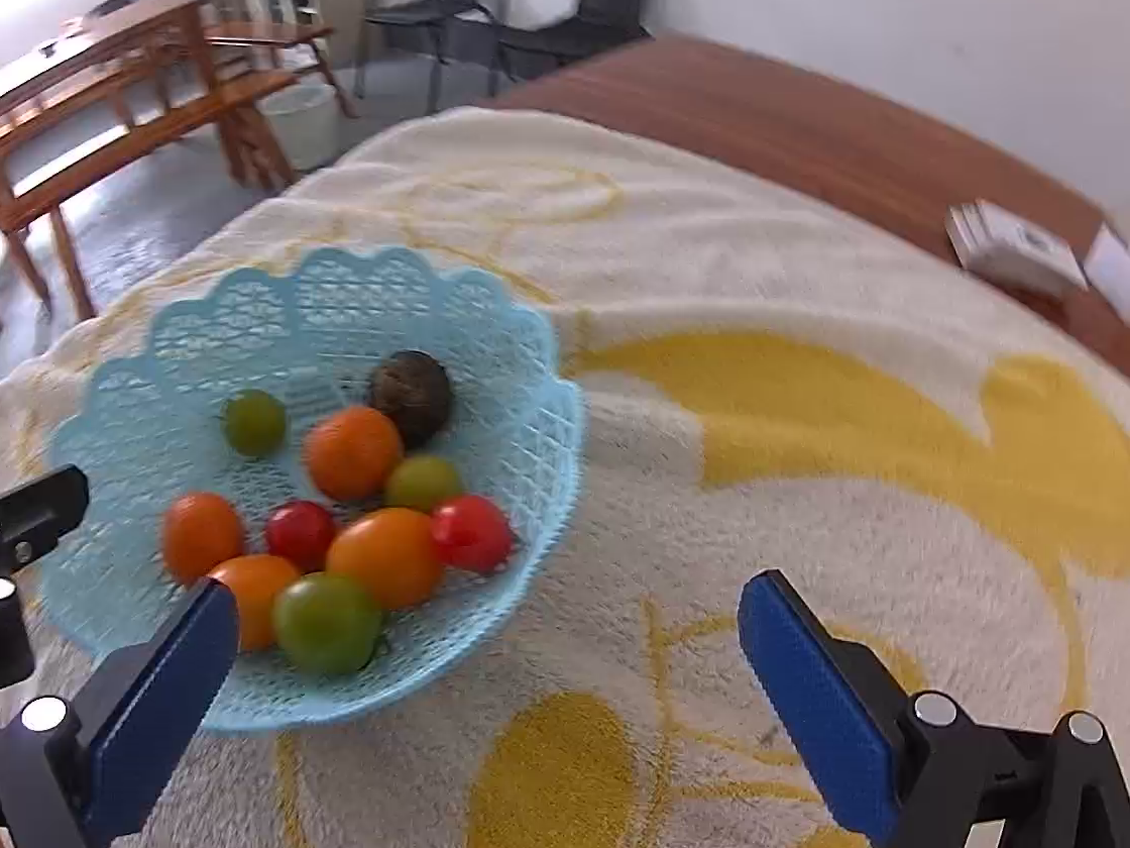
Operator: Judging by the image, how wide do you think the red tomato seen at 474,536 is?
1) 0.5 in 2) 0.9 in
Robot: 2
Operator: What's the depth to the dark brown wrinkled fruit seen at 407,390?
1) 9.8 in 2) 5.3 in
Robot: 1
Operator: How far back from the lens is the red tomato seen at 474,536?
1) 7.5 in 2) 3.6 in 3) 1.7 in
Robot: 1
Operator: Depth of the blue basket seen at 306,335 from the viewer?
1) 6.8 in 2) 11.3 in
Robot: 2
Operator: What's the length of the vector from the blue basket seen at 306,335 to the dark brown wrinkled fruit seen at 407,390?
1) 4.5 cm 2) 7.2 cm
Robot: 2
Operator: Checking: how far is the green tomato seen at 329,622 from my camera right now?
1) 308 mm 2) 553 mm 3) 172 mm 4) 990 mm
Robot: 3
